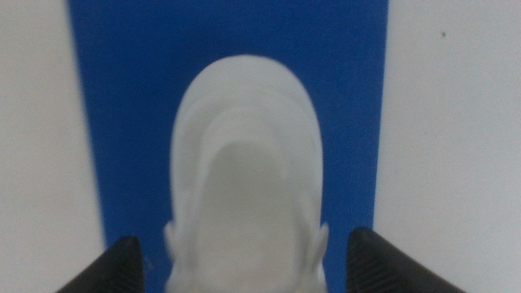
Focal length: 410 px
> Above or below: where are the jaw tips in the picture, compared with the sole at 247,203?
below
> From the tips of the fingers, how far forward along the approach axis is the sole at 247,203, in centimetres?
4.6 cm
